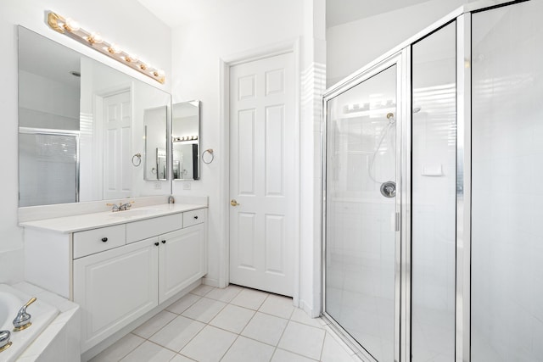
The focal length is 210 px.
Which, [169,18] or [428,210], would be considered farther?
[169,18]

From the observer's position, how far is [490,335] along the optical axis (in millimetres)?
1008

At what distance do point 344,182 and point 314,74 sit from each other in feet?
3.07

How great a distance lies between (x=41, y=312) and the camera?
3.32 feet

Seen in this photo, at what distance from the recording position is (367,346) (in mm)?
1309

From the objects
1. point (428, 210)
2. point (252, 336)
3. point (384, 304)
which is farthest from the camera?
point (252, 336)

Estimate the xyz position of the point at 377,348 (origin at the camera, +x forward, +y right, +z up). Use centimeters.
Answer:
(126, 64, -101)

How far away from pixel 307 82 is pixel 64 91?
74.1 inches

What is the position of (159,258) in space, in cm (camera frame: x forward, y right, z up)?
(167, -90, -62)

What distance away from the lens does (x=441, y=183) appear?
3.23 feet

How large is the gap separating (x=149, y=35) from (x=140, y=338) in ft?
9.17

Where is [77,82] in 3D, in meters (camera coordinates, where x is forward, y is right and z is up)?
(1.63, -1.51, 0.77)

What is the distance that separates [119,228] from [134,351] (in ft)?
2.63

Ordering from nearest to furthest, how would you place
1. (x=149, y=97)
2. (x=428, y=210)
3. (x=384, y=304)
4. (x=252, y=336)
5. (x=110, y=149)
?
(x=428, y=210) < (x=384, y=304) < (x=252, y=336) < (x=110, y=149) < (x=149, y=97)

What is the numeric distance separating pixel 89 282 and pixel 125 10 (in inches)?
93.8

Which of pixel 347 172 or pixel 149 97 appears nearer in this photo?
pixel 347 172

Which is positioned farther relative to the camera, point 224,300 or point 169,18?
point 169,18

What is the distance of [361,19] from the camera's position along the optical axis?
6.74 feet

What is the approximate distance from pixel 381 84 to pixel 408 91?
0.21 meters

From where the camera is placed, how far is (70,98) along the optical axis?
159 centimetres

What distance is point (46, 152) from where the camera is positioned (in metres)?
1.46

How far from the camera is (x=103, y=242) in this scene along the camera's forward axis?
1290 mm

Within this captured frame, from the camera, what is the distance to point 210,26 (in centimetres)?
224
